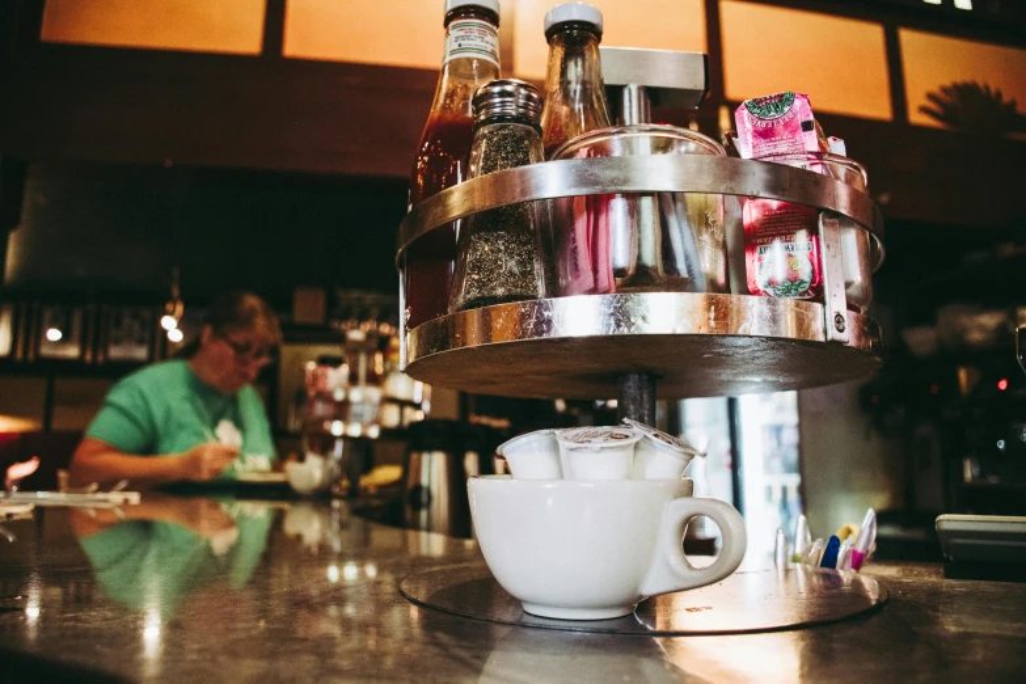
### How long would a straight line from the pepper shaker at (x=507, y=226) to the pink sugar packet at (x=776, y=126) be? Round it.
Close to 15 cm.

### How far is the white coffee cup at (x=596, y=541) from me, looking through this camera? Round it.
It's roughly 40 cm from the lens.

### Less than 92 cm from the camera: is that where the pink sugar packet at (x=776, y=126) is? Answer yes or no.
Yes.

